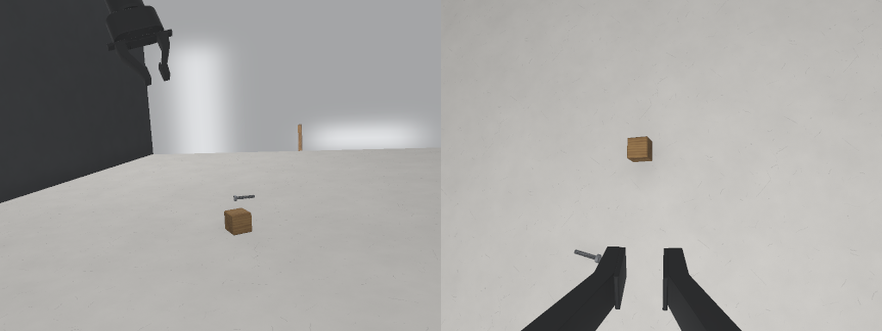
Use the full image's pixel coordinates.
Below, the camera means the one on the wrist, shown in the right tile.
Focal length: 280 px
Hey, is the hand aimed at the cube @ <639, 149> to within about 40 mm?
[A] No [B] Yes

[B]

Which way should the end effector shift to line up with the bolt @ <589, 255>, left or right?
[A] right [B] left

[B]

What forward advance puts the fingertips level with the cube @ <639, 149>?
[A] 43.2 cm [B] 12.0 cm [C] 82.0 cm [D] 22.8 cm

[D]

